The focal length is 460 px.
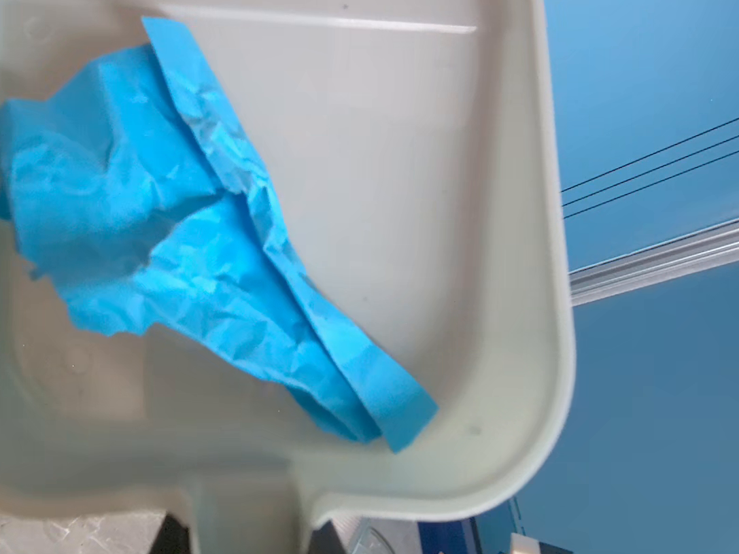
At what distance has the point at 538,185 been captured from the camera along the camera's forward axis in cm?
10.9

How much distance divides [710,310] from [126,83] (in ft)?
3.267

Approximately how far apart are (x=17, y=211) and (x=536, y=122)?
113 mm

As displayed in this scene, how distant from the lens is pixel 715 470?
83.6cm

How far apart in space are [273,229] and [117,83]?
0.046 m

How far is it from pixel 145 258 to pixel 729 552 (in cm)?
95.1

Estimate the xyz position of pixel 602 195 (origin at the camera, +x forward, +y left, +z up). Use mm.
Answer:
(779, -323, 115)

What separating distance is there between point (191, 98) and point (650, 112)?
68.0 cm

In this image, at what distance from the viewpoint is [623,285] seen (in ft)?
3.128

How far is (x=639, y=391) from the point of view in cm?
90.6

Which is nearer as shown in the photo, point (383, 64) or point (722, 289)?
point (383, 64)

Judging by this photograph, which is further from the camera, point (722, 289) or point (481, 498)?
point (722, 289)

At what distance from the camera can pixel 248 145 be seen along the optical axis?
10.1 centimetres

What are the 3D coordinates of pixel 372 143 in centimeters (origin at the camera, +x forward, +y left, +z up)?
(11.3, 0.0, 3.0)

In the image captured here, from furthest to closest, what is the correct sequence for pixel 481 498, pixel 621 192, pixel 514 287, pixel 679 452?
pixel 679 452
pixel 621 192
pixel 514 287
pixel 481 498

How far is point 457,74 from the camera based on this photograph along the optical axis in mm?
117

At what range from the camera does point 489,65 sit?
117 millimetres

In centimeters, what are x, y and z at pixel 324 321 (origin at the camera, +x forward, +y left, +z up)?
(10.3, 1.1, -0.9)

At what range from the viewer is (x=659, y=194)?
2.605ft

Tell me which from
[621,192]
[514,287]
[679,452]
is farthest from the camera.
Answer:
[679,452]

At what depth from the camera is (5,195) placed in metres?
0.082

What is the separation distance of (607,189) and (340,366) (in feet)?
2.489

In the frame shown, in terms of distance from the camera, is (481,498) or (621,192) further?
(621,192)
